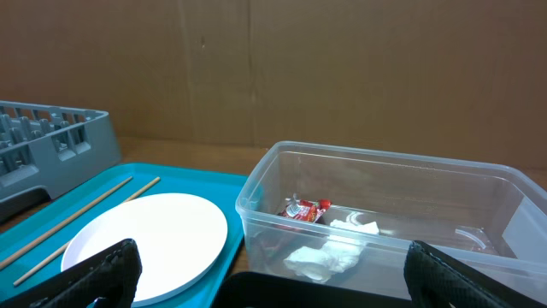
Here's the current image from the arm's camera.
[INFO] the plate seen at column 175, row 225 horizontal side vs hand: left
[INFO] forward reach from fingertips to the plate (millimeters): 230
[INFO] side shift to align with the teal tray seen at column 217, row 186 (millimeters): left by 95
[INFO] forward distance from fingertips along the tool axis to the teal tray (millimeters): 340
